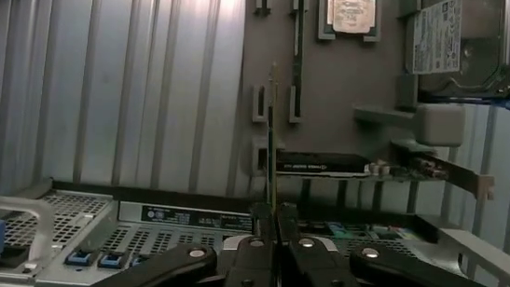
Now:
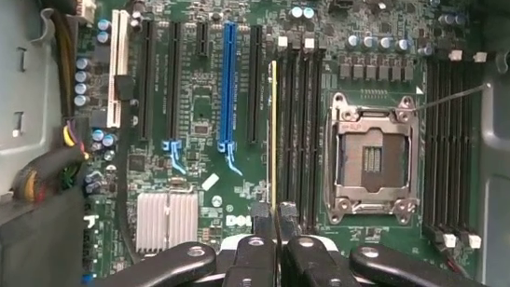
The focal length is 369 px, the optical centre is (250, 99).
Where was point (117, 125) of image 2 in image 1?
out of view
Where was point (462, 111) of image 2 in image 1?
out of view
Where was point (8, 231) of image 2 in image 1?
out of view
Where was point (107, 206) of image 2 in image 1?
out of view
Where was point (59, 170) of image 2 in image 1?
out of view
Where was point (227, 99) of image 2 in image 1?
out of view
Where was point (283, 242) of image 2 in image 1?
on the gripper
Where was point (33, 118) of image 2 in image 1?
out of view
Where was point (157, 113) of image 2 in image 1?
out of view
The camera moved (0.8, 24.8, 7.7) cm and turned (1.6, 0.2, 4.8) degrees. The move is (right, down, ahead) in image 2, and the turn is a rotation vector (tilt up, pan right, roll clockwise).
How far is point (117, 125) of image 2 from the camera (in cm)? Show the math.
Same point in image 1: out of view, so can't triangulate
Depth by eye ~ 26.4 cm
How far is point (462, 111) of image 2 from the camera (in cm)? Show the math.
Same point in image 1: out of view, so can't triangulate
Depth by eye ~ 29.6 cm
